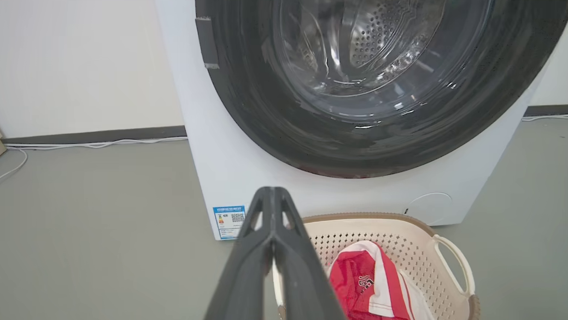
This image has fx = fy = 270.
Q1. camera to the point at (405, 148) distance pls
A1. 47.9 centimeters

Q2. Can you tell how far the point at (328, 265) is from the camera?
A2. 56.1 centimeters

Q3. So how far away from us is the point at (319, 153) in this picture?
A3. 47.4 centimeters

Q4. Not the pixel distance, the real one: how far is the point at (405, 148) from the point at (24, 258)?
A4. 93.6 centimeters

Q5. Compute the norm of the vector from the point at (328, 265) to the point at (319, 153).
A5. 24.8 centimeters

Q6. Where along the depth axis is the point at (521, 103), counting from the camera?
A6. 46.2 centimeters

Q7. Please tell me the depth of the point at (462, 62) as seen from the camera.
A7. 42.1 centimeters

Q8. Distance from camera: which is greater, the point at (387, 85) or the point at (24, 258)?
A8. The point at (24, 258)

